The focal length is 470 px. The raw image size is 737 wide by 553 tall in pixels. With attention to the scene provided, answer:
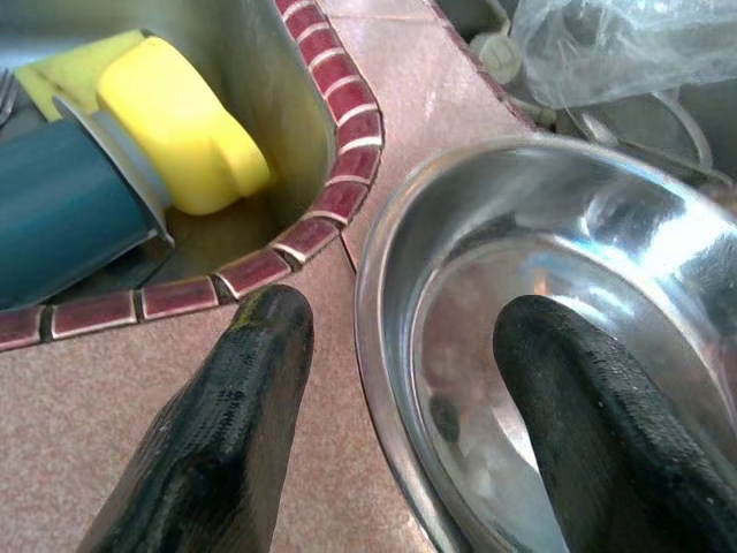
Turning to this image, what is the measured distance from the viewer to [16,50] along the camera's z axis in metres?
0.336

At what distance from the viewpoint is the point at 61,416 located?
9.8 centimetres

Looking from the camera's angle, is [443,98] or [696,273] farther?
[443,98]

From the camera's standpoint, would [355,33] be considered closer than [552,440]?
No

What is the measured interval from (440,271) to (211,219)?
0.203 m

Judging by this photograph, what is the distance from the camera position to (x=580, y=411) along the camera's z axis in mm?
69

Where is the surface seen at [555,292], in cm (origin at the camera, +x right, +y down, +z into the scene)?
(6.6, 0.6, 16.6)

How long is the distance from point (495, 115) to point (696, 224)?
9.1 centimetres

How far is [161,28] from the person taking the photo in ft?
1.154

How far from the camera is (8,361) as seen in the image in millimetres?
102

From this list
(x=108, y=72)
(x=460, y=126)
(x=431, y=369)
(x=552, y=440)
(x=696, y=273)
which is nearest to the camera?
(x=552, y=440)

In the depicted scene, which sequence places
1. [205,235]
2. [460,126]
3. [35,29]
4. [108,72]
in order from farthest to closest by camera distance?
[35,29] > [205,235] > [108,72] > [460,126]

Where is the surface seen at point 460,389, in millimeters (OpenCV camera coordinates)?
(26, 33, 134)

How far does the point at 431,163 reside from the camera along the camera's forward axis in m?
0.131

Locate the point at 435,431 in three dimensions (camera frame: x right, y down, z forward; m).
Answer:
(0.017, 0.042, 0.123)

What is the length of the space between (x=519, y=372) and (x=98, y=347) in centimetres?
9.6

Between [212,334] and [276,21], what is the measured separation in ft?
0.586

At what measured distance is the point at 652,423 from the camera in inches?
2.36

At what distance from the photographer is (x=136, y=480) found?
0.186 feet

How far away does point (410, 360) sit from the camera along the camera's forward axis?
12.7cm

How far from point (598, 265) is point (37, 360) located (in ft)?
0.565

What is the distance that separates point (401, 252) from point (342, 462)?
0.178ft

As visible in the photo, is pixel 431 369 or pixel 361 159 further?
pixel 361 159
